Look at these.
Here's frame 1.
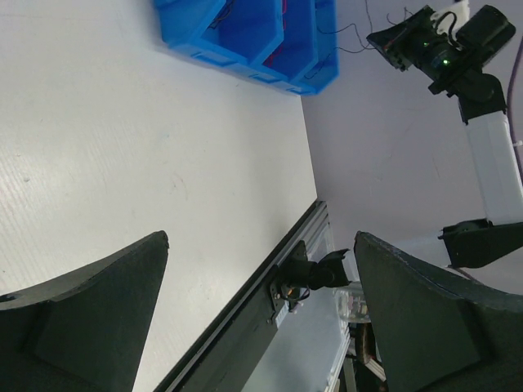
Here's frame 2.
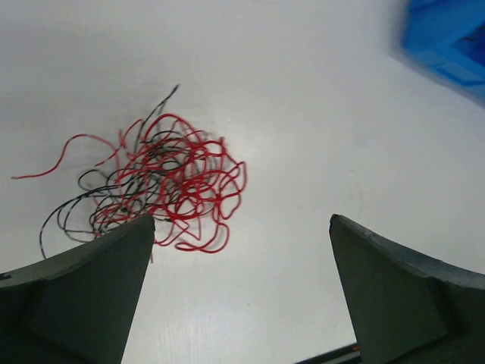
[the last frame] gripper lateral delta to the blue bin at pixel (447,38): right 0.210m
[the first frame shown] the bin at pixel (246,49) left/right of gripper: left
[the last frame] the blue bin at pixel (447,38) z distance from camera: 0.302m
